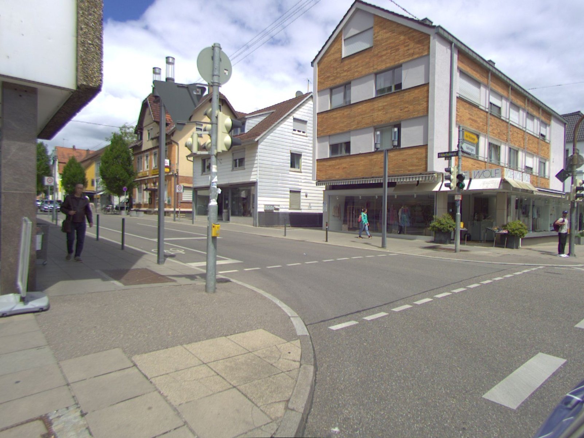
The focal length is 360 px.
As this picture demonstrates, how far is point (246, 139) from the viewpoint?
25574 mm

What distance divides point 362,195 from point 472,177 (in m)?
9.40

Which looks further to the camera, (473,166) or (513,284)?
(473,166)

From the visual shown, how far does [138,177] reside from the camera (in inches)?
1716

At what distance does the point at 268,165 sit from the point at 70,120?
62.9ft

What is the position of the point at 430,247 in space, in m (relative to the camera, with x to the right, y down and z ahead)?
(5.61, 1.11, 14.83)

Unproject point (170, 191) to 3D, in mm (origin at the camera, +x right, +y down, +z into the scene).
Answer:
(-12420, -2764, 36735)

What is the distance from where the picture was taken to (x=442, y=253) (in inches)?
504

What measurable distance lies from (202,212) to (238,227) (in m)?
10.8

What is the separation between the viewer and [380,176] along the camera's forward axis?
1923 cm

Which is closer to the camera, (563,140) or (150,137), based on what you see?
(563,140)

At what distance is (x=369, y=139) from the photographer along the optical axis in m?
19.7

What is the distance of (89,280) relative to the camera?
20.4ft

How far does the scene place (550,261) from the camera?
1161 centimetres

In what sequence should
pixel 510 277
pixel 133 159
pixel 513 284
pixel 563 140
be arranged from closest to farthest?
pixel 513 284 < pixel 510 277 < pixel 563 140 < pixel 133 159

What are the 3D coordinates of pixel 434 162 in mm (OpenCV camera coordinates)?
(6544, -2499, 16772)

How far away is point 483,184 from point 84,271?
15.4 meters

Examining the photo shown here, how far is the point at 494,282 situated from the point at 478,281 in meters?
0.30

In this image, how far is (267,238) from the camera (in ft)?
55.8

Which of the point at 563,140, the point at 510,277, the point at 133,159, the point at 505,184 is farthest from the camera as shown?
the point at 133,159

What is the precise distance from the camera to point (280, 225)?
2671 centimetres

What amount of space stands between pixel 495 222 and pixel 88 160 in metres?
72.0
